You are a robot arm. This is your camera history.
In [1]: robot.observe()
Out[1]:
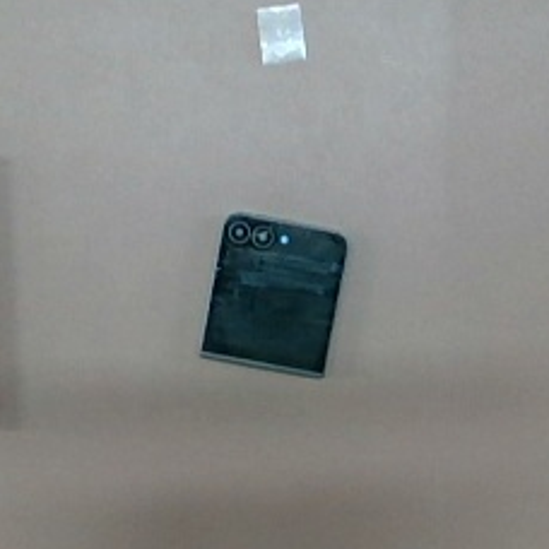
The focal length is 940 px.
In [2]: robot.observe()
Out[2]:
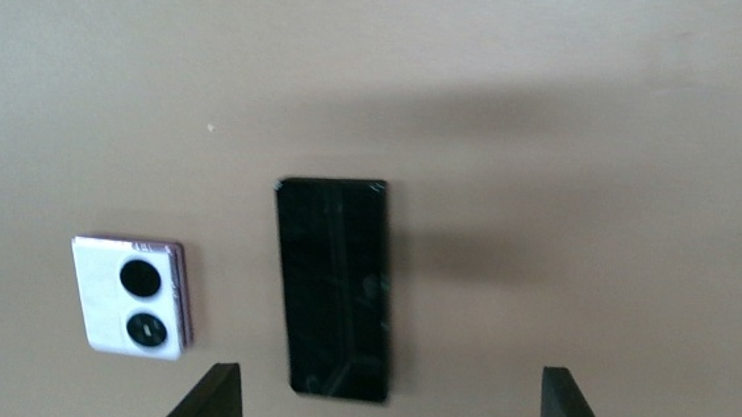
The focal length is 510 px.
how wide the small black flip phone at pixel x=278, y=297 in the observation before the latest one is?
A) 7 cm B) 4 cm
A)
